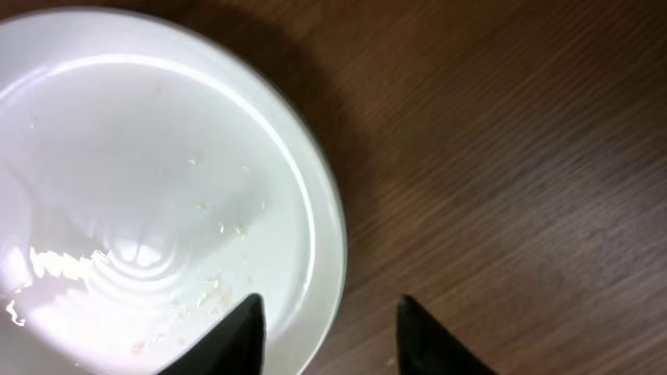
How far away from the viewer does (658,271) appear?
0.154 metres

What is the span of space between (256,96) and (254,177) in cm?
3.4

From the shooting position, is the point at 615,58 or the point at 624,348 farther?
the point at 624,348

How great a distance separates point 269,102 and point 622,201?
160mm

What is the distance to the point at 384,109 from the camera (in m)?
0.145

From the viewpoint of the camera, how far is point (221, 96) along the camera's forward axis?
5.15 inches

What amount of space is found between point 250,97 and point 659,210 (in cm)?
18.4

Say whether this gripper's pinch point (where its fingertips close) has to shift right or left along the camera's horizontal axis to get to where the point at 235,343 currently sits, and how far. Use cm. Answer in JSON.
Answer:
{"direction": "left", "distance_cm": 1.9}

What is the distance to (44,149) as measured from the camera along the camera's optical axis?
141 millimetres

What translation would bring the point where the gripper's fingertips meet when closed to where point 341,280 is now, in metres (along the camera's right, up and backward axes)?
(0.005, -0.004, -0.045)

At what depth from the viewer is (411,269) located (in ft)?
0.524

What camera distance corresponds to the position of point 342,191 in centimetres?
15.2

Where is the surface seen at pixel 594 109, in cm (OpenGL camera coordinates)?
(11.2, 3.2, -14.2)

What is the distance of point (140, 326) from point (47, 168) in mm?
82

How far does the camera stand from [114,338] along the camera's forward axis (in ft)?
0.527

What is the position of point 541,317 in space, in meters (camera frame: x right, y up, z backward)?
(0.102, -0.063, -0.161)

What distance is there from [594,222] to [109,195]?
0.217 metres

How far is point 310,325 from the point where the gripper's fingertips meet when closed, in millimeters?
58

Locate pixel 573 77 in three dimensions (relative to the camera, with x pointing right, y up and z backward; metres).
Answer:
(0.102, 0.045, -0.140)

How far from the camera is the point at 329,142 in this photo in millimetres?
148

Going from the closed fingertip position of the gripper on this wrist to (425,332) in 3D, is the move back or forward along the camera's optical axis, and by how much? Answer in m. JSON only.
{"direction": "back", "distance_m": 0.025}

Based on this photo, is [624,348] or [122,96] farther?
[624,348]

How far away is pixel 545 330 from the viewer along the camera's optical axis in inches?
6.39

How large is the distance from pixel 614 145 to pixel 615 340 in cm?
9.5
